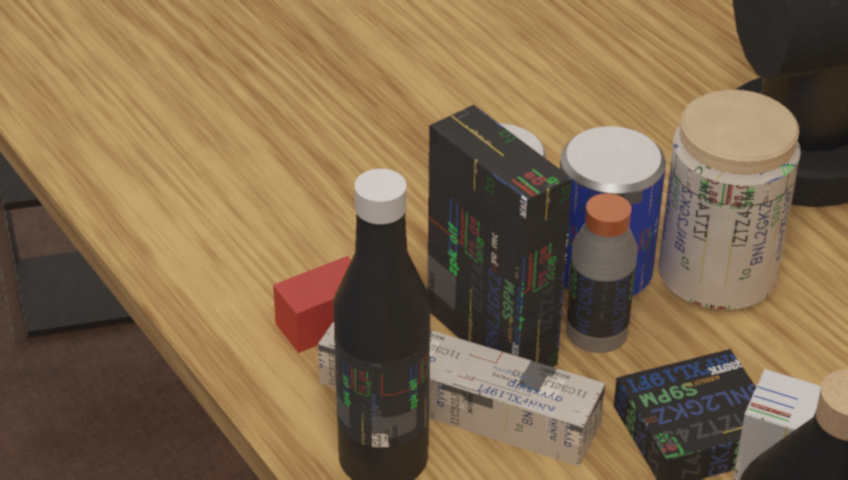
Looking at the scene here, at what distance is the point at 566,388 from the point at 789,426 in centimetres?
23.1

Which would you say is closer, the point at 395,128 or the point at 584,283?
the point at 584,283

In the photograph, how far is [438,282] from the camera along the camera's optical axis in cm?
128.3

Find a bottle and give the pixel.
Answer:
[382,341]

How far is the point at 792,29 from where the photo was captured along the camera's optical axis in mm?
1304

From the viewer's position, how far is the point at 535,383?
1206 mm

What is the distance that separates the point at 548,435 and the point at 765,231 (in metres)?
0.219

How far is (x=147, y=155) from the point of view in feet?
4.758

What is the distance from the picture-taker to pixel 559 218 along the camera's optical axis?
1.179m

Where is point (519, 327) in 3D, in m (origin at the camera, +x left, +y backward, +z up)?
(-0.064, -1.218, -0.059)

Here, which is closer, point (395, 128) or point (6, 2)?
point (395, 128)

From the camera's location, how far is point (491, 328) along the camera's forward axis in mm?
1249

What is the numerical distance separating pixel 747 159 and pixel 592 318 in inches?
6.02

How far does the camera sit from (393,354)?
110.8cm

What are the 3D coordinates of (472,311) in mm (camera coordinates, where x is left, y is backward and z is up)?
(-34, -1261, -50)

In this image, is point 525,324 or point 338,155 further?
point 338,155

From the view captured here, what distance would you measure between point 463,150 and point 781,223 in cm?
24.8

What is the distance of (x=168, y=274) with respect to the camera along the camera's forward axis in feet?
4.407
